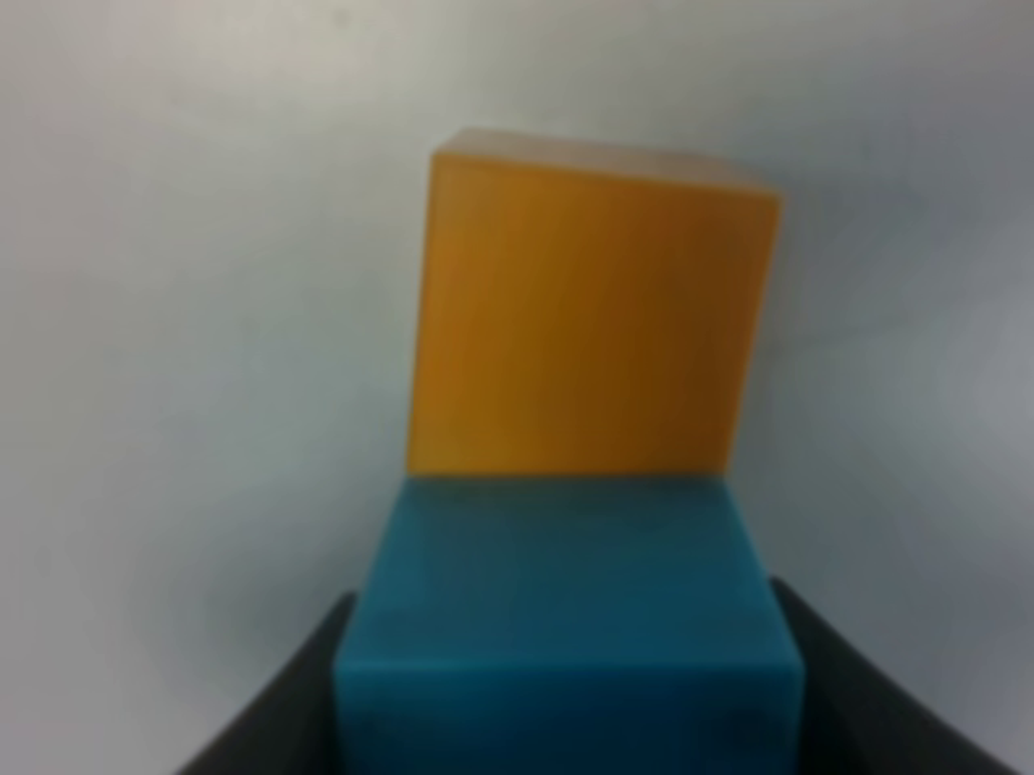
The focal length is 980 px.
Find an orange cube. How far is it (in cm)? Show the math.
Location: (593, 273)
Edges: (422, 300), (754, 327)
Size in the image = √((754 - 422)² + (327 - 300)²) = 333 px
Physical size ≈ 4.0 cm
Depth = focal length · physical size / size in the image = 980 · 4.0 / 333 = 11.8 cm
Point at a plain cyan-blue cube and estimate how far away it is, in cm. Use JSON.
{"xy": [546, 625], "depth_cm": 10.5}
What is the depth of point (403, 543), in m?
0.12
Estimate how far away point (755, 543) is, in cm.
17.1
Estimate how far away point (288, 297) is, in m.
0.15
